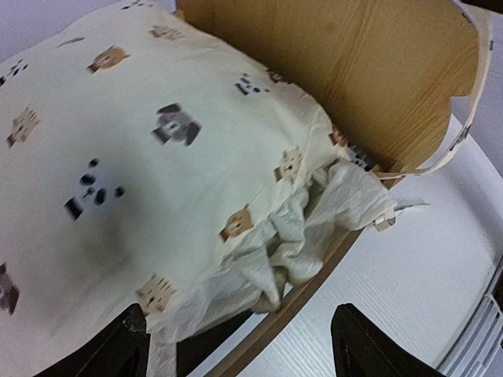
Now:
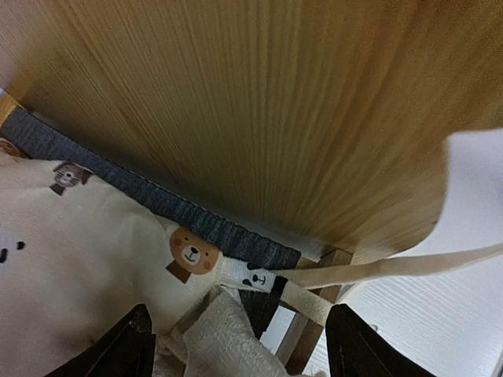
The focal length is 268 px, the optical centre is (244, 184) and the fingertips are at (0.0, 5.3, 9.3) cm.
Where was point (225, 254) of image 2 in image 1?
[348, 144]
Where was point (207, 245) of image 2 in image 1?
[344, 135]
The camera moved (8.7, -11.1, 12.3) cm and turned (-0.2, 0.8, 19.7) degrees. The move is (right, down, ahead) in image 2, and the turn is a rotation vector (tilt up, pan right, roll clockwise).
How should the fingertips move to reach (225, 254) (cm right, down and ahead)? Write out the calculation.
In image 1: (348, 144)
Lens distortion: small
Without the rotation = (348, 144) rotated by (0.2, -0.8, -19.7) degrees = (324, 111)
Shift in y = 111 − 254 = -143 px
Pixels from centre = 111 − 184 = -73 px
Depth = (focal length × move down − pixels from centre × move ahead) / shift = (268 × (-11.1) − (-73) × 12.3) / (-143) = (-2974.8 − (-897.9)) / (-143) = -2076.9 / (-143) = 14.5 cm
Right of the camera = (x − centre x) × depth / focal length = (225 − 244) × 14.5 / 268 = -1.0 cm
Down from the camera = (y − centre y) × depth / focal length = (254 − 184) × 14.5 / 268 = 3.8 cm
From the fingertips = (right, down, depth) − fingertips = (-1.0, 3.8, 14.5) − (0.0, 5.3, 9.3) = (-1.0, -1.5, 5.2) cm
Between the fingers? no
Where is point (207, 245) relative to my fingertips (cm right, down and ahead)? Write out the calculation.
In image 1: (344, 135)
Lens distortion: small
Without the rotation = (344, 135) rotated by (0.2, -0.8, -19.7) degrees = (318, 104)
Shift in y = 104 − 245 = -141 px
Pixels from centre = 104 − 184 = -80 px
Depth = (focal length × move down − pixels from centre × move ahead) / shift = (268 × (-11.1) − (-80) × 12.3) / (-141) = (-2974.8 − (-984)) / (-141) = -1990.8 / (-141) = 14.1 cm
Right of the camera = (x − centre x) × depth / focal length = (207 − 244) × 14.1 / 268 = -1.9 cm
Down from the camera = (y − centre y) × depth / focal length = (245 − 184) × 14.1 / 268 = 3.2 cm
From the fingertips = (right, down, depth) − fingertips = (-1.9, 3.2, 14.1) − (0.0, 5.3, 9.3) = (-1.9, -2.1, 4.8) cm
Between the fingers? no
